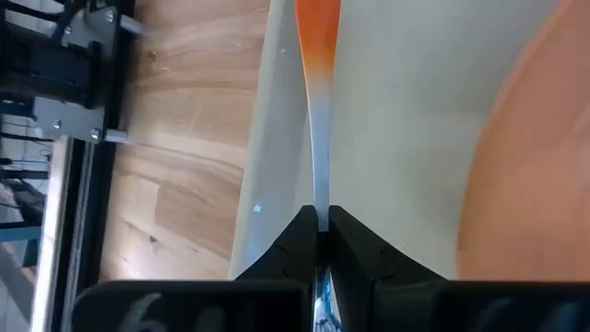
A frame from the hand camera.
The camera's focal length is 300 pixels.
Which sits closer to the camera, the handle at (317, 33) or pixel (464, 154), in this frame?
Looks like the handle at (317, 33).
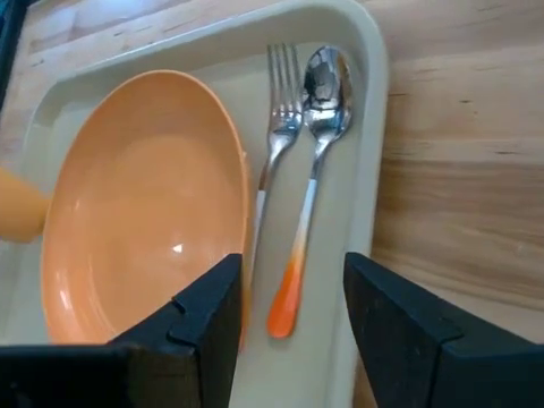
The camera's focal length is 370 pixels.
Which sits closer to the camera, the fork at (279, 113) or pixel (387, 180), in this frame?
Looks like pixel (387, 180).
